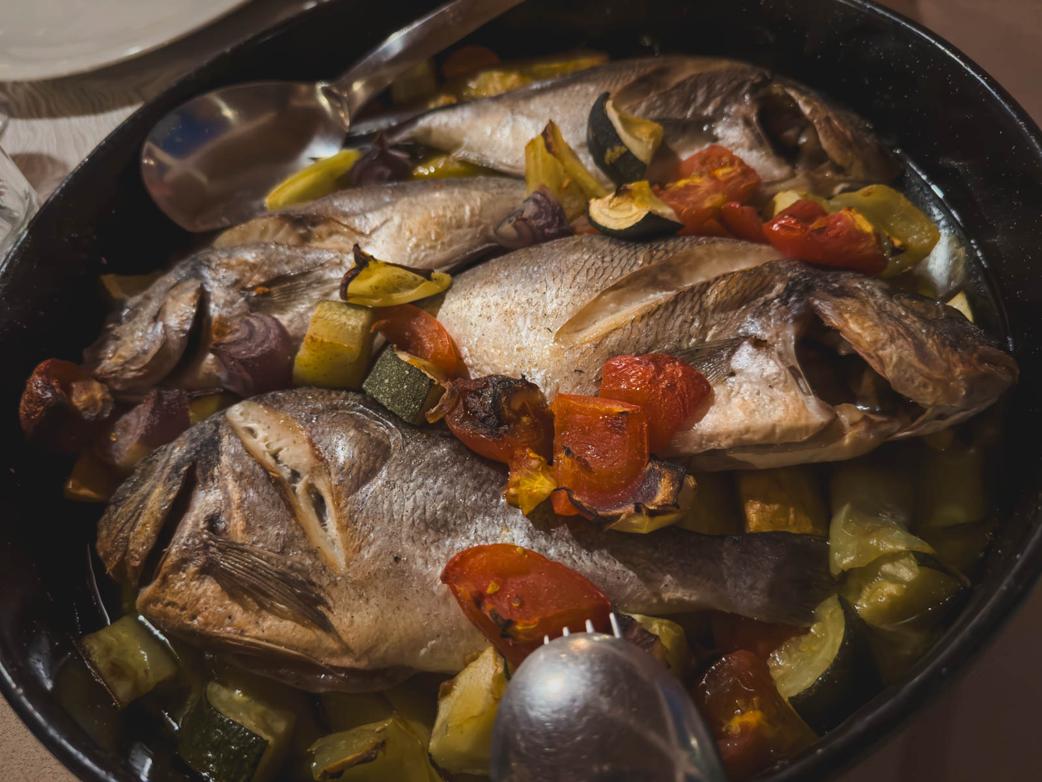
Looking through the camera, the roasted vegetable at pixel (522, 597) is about 9.8 inches away.
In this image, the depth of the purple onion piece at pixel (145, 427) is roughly 12.8 inches.
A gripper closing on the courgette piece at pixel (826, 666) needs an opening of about 1.4 inches.
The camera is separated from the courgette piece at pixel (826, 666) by 10.1 inches.
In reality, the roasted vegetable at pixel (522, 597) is 1.4 inches wide.
